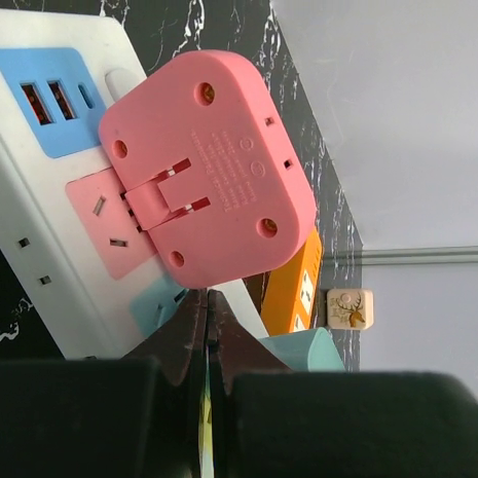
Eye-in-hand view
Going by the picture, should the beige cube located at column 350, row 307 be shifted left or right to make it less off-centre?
left
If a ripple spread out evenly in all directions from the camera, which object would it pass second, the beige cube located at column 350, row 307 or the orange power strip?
the beige cube
